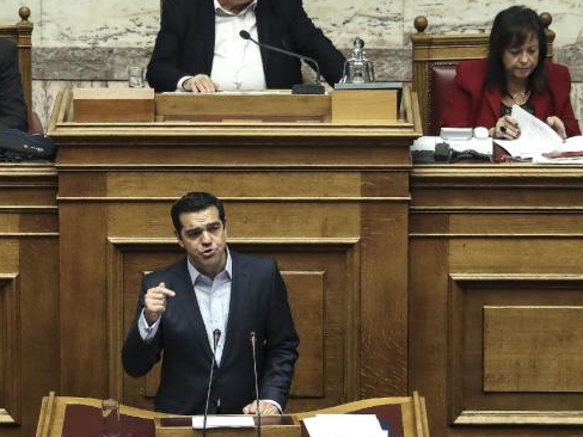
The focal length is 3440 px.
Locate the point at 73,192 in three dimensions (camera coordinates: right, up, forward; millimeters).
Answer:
(-618, 73, 9750)

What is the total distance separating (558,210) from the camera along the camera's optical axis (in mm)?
9848

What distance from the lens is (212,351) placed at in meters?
9.14

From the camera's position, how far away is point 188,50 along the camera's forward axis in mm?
12249

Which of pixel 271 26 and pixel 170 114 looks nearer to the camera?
pixel 170 114

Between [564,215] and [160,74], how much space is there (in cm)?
244

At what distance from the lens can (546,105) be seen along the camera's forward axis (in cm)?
1157

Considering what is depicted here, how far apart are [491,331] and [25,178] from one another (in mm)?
1410

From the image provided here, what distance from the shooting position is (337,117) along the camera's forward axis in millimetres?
9813

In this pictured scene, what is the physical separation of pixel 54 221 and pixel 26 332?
0.34m

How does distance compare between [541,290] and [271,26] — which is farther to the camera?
[271,26]

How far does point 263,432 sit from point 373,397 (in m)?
1.53

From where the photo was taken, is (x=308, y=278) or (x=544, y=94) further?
(x=544, y=94)

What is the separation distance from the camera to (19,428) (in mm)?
9996

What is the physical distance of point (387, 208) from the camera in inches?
382

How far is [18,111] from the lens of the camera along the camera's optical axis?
1153 cm

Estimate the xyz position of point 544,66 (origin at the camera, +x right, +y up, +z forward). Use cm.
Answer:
(85, 51, 1156)

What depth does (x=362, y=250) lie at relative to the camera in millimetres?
9732

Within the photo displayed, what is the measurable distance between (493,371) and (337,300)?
52 cm

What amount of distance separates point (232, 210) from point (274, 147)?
217mm

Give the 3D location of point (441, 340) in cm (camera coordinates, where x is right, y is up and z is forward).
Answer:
(43, -35, 991)
